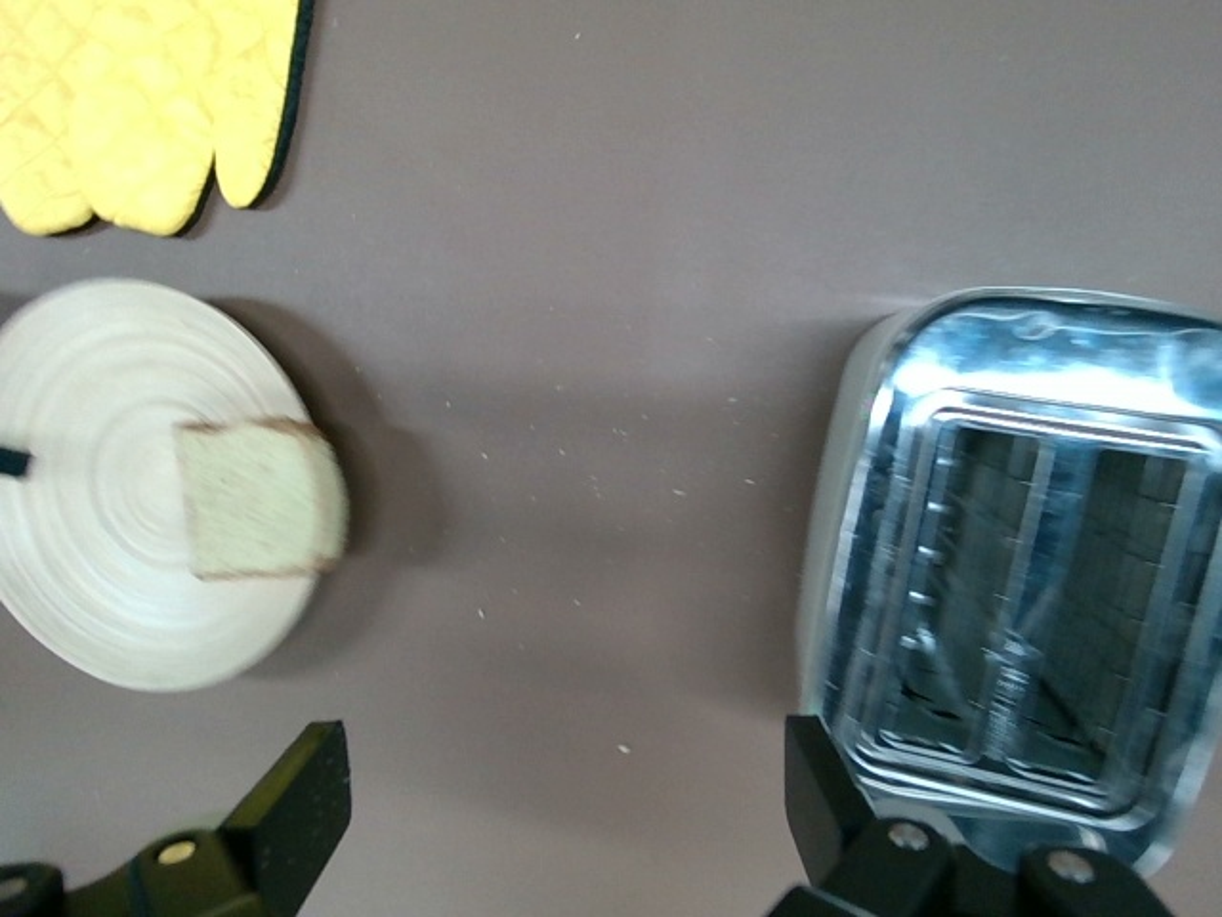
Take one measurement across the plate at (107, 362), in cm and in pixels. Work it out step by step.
Real size ≈ 32.2 cm
Opposite edges: (158, 285), (158, 690)
Size in pixels = 690 − 285 = 405 px
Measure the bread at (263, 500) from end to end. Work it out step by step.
Real size ≈ 11.3 cm
Opposite edges: (257, 421), (269, 575)
Size in pixels = √((269 − 257)² + (575 − 421)²) = 154 px
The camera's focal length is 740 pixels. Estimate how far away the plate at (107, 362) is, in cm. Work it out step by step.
Depth = focal length × real size ÷ size in pixels = 740 × 32.2 ÷ 405 = 58.8 cm
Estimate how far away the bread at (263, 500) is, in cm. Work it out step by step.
Depth = focal length × real size ÷ size in pixels = 740 × 11.3 ÷ 154 = 54.3 cm
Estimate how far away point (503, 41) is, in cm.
48.8
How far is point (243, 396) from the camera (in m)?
0.554
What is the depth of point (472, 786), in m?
0.571
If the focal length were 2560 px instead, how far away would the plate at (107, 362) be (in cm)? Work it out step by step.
Depth = focal length × real size ÷ size in pixels = 2560 × 32.2 ÷ 405 = 203.5 cm
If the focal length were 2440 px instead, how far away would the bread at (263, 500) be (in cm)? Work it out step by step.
Depth = focal length × real size ÷ size in pixels = 2440 × 11.3 ÷ 154 = 179.0 cm
